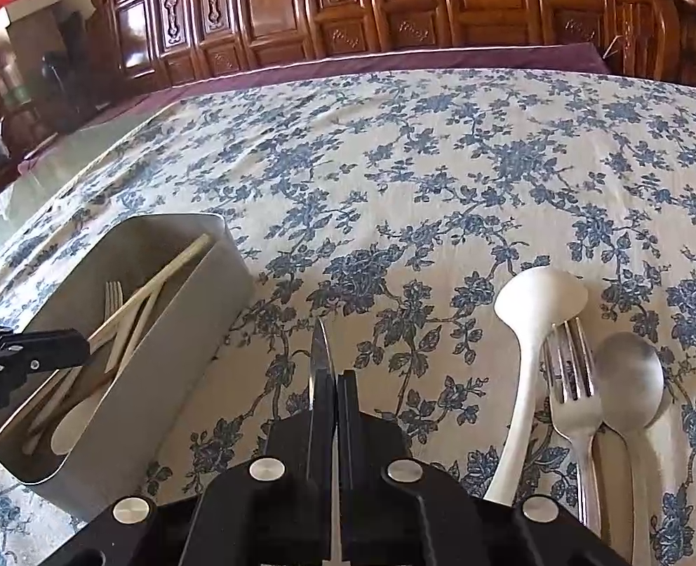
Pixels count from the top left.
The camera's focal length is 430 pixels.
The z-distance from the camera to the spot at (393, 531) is 6.9 centimetres.
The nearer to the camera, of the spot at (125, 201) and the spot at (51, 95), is the spot at (125, 201).
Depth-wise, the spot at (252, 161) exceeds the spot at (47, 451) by 24.2 centimetres.
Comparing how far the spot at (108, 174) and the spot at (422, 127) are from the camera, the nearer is the spot at (422, 127).
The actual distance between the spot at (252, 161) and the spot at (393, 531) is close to 44.7 centimetres.
